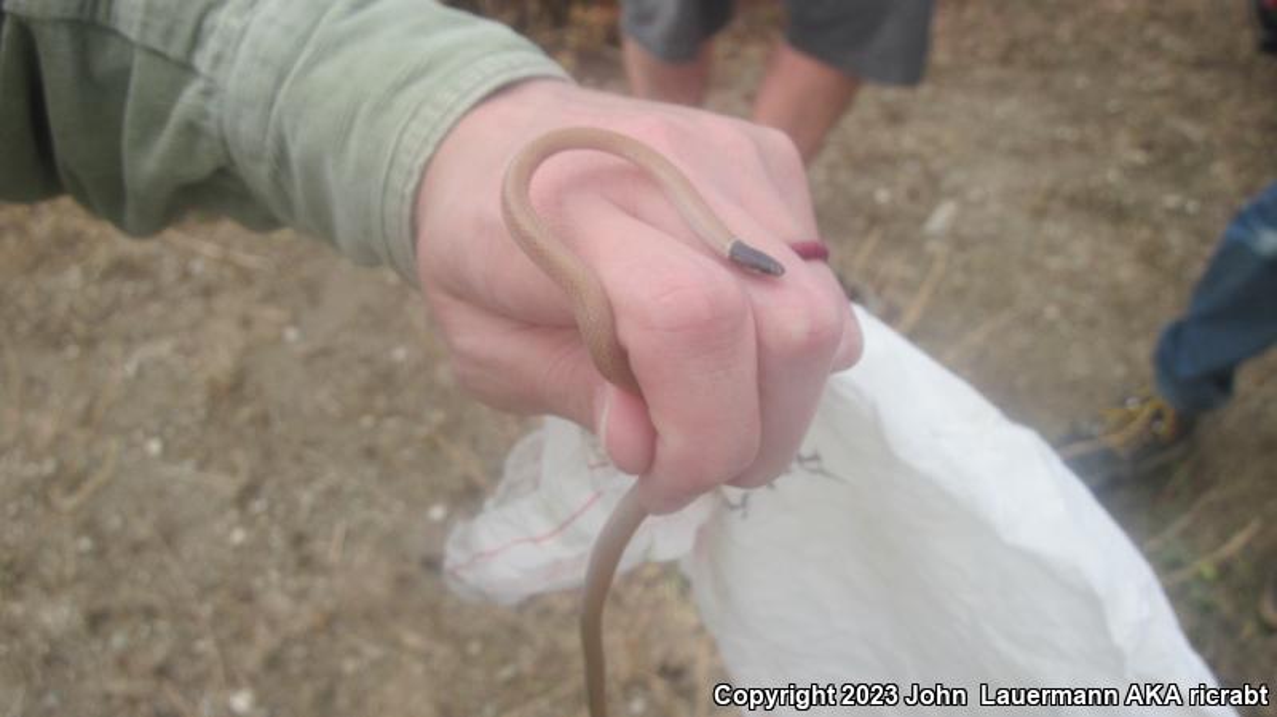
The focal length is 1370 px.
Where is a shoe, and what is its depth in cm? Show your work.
Pixel: (1126, 441)
Opposite edges: (1065, 462), (1193, 419)
Size in pixels = √((1193 - 1065)² + (462 - 419)²) = 135 px
Physical size ≈ 22.0 cm
Distance from the camera = focal length × physical size / size in pixels = 1370 × 22.0 / 135 = 223.3 cm
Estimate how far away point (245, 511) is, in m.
2.141
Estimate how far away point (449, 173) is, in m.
1.256
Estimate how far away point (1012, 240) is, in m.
2.657
